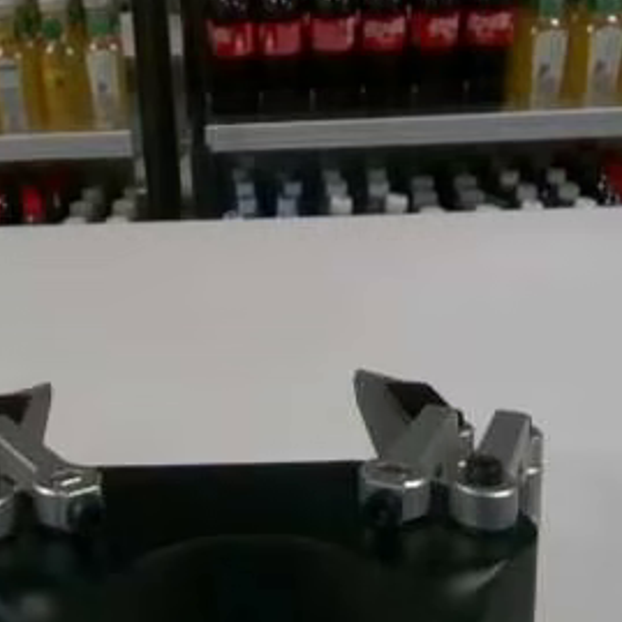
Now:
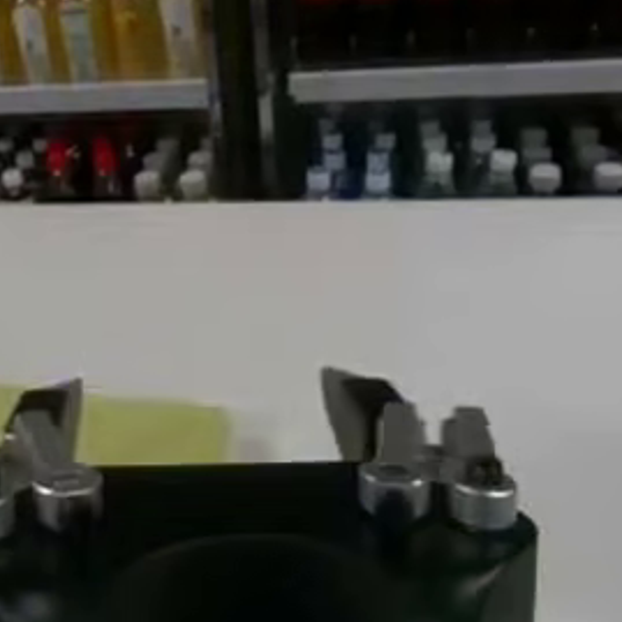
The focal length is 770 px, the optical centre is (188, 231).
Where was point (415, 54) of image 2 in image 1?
[316, 109]
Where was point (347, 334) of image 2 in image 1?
[261, 318]
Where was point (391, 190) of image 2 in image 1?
hidden
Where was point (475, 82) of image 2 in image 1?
[368, 133]
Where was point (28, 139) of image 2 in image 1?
out of view
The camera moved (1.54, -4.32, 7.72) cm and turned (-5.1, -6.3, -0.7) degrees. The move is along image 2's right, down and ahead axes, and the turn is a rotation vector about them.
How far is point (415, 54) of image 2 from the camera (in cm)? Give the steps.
Match in image 1: (316, 109)
Lens distortion: small
Without the rotation = (316, 109) rotated by (5.1, 6.3, 0.7) degrees = (410, 36)
Disparity in y = 36 − 54 = -18 px
Pixels from centre = 36 − 231 = -195 px
Depth = (focal length × move down − pixels from centre × move ahead) ÷ disparity = (770 × (-4.32) − (-195) × 7.72) ÷ (-18) = (-3326.4 − (-1505.4)) ÷ (-18) = -1821 ÷ (-18) = 101.2 cm
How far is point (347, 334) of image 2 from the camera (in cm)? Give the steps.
Match in image 1: (261, 318)
Lens distortion: small
Without the rotation = (261, 318) rotated by (5.1, 6.3, 0.7) degrees = (346, 251)
Disparity in y = 251 − 334 = -83 px
Pixels from centre = 251 − 231 = 20 px
Depth = (focal length × move down − pixels from centre × move ahead) ÷ disparity = (770 × (-4.32) − 20 × 7.72) ÷ (-83) = (-3326.4 − 154.4) ÷ (-83) = -3480.8 ÷ (-83) = 41.9 cm
